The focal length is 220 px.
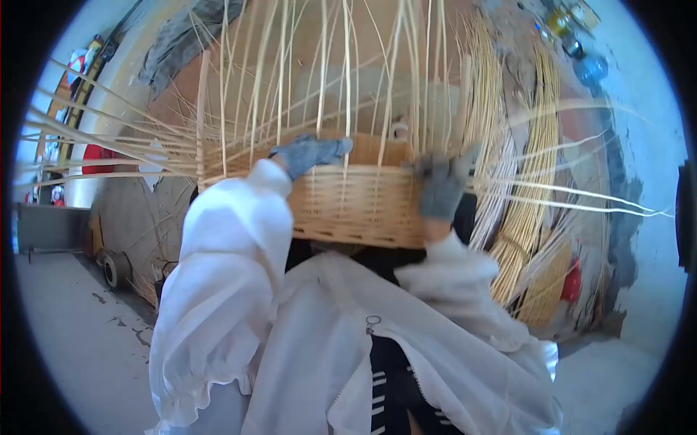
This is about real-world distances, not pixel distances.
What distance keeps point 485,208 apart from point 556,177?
612 millimetres

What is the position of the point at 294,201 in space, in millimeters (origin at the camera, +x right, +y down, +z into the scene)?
(-104, -25, 379)

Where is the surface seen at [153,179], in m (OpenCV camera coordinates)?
(-1.158, -0.206, 0.880)

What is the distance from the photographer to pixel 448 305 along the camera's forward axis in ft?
1.043

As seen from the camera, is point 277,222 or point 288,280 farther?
point 288,280

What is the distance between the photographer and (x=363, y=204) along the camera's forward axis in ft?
1.231

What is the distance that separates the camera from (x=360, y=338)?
24.1 centimetres

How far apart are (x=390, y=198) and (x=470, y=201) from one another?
184 millimetres

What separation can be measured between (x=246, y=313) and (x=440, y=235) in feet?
0.889

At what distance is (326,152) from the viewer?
1.025ft

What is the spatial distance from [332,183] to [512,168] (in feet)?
3.094

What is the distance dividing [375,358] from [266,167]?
0.871 feet

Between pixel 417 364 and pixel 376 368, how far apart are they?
0.054 m

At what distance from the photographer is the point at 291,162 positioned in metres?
0.280

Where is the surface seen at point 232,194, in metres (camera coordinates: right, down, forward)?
(-0.130, -0.023, 0.213)

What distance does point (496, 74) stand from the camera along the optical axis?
0.886m

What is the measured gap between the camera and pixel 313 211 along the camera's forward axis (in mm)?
381

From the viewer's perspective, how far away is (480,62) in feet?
2.914

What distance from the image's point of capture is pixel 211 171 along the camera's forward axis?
1.256 ft
